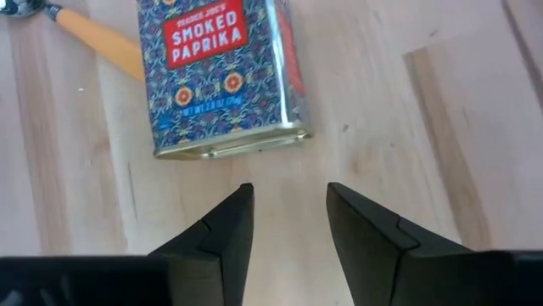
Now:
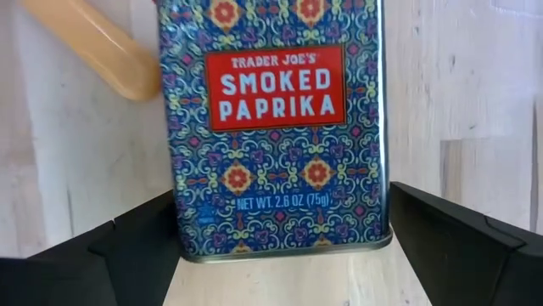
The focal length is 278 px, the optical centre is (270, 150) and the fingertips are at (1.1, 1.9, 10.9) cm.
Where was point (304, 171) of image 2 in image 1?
[224, 83]
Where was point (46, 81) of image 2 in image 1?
[112, 93]
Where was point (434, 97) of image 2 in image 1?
[384, 18]
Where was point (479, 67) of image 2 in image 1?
out of view
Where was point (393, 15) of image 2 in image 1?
out of view
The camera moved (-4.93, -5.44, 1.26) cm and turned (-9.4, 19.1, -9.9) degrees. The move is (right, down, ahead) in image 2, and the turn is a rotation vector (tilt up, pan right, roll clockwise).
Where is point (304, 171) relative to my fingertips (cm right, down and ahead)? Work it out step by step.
Match in image 1: (224, 83)
Lens distortion: small
Corrected for the turn = (224, 83) rotated by (9.4, -19.1, 9.9) degrees = (133, 3)
Parallax in x = 133 − 304 = -171 px
Pixels from centre = 133 − 270 = -137 px
Depth = (focal length × move right − pixels from centre × move ahead) / parallax = (278 × (-4.93) − (-137) × 1.26) / (-171) = (-1370.54 − (-172.62)) / (-171) = -1197.92 / (-171) = 7.0 cm
Right of the camera = (x − centre x) × depth / focal length = (304 − 270) × 7.0 / 278 = 0.9 cm
Down from the camera = (y − centre y) × depth / focal length = (171 − 150) × 7.0 / 278 = 0.5 cm
From the fingertips = (right, down, depth) − fingertips = (0.9, 0.5, 7.0) − (1.1, 1.9, 10.9) = (-0.2, -1.4, -3.9) cm
Is that point where the fingertips would close? no
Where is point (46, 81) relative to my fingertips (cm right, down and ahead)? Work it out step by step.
Match in image 1: (112, 93)
Lens distortion: small
Corrected for the turn = (112, 93) rotated by (9.4, -19.1, 9.9) degrees = (-42, -32)
Parallax in y = -32 − 81 = -113 px
Pixels from centre = -32 − 150 = -182 px
Depth = (focal length × move down − pixels from centre × move ahead) / parallax = (278 × (-5.44) − (-182) × 1.26) / (-113) = (-1512.32 − (-229.32)) / (-113) = -1283 / (-113) = 11.4 cm
Right of the camera ≈ -9.4 cm
Down from the camera ≈ -2.9 cm
From the fingertips = (right, down, depth) − fingertips = (-9.4, -2.9, 11.4) − (1.1, 1.9, 10.9) = (-10.5, -4.8, 0.5) cm
Is that point where the fingertips would close? no
